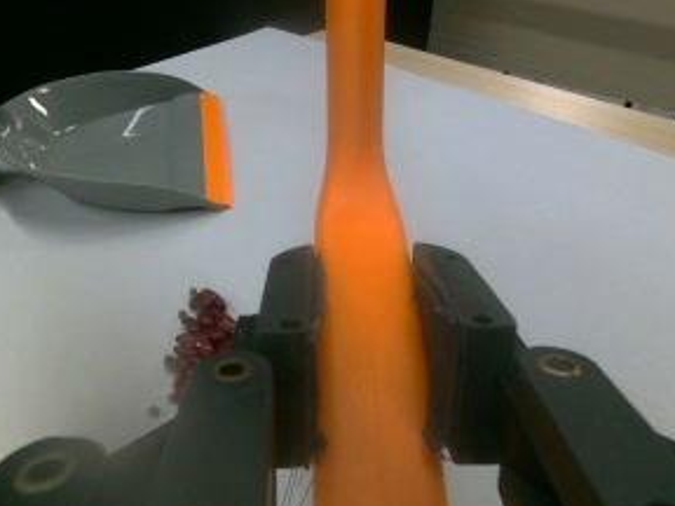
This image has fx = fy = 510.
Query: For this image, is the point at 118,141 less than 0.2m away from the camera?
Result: No
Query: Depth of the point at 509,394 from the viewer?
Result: Approximately 7.2cm
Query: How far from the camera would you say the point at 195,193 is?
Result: Approximately 31.8cm
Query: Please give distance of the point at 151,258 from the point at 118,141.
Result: Approximately 16.1cm
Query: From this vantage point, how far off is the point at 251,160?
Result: Approximately 36.3cm
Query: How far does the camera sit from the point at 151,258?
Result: Approximately 28.1cm
